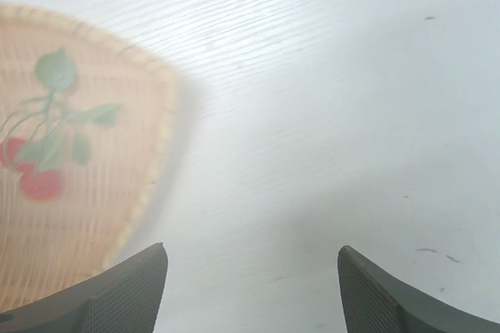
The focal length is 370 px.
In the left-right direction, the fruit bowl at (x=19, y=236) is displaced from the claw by 18 cm to the left.
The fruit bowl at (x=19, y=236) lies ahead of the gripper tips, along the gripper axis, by 8 cm.
